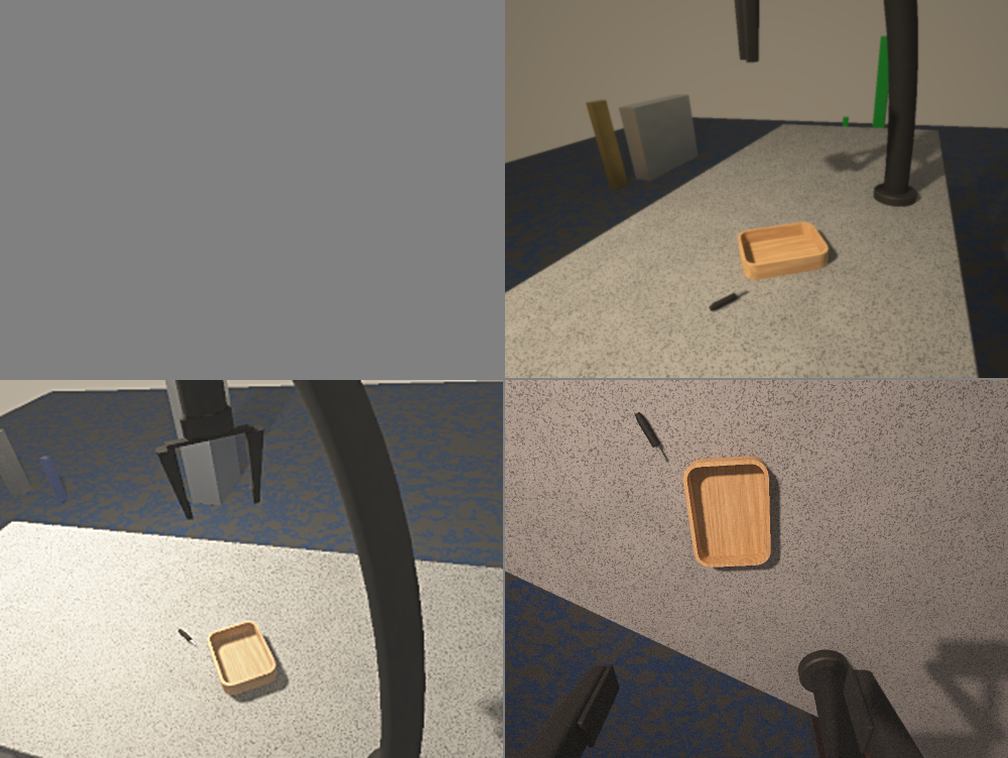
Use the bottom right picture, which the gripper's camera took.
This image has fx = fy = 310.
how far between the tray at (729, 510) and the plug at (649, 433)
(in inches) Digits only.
5.3
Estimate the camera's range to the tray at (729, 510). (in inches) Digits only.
16.3
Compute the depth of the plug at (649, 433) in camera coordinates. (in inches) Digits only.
14.2
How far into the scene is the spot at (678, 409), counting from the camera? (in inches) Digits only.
14.1
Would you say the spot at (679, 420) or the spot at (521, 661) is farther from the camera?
spot at (521, 661)
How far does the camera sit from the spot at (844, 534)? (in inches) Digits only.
17.2
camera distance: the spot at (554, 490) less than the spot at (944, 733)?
Yes
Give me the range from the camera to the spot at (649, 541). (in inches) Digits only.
17.3
